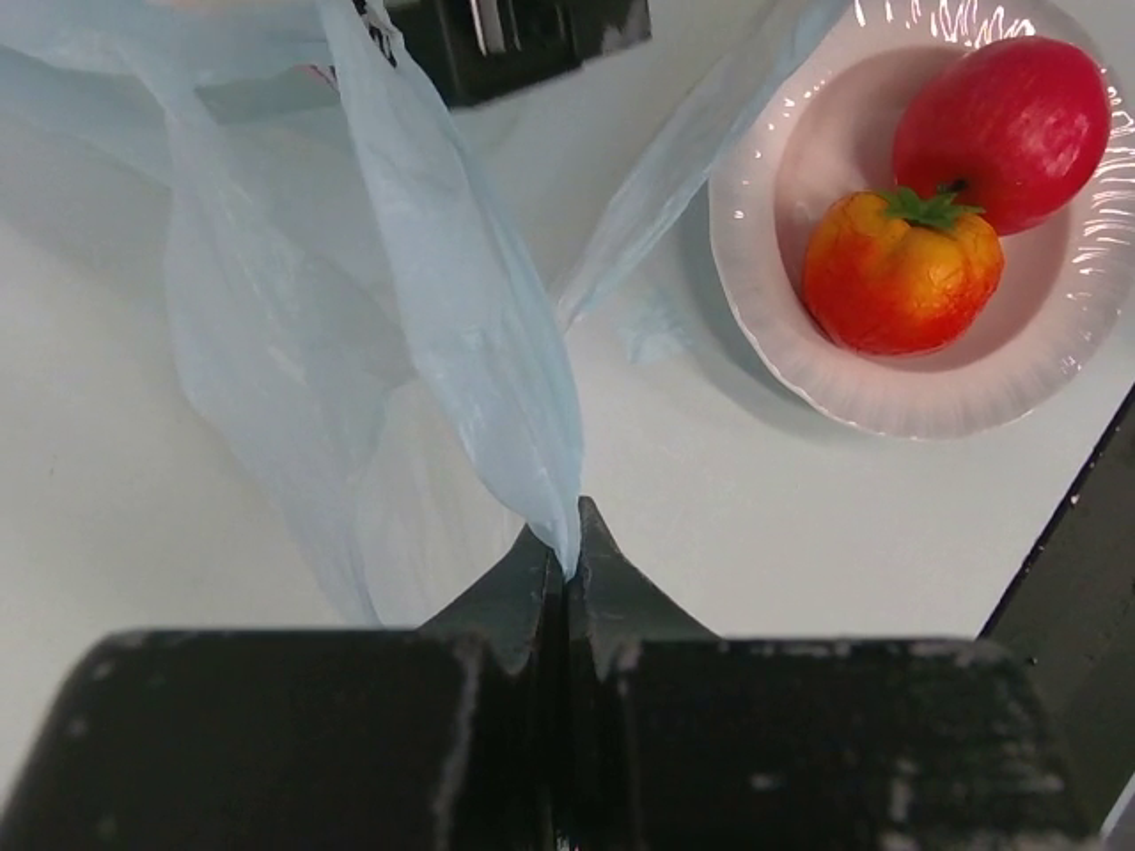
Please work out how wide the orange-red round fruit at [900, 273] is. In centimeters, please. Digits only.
7.4
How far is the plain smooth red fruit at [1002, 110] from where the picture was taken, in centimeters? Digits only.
26.6
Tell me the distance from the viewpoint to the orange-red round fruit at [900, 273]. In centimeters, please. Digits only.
26.5
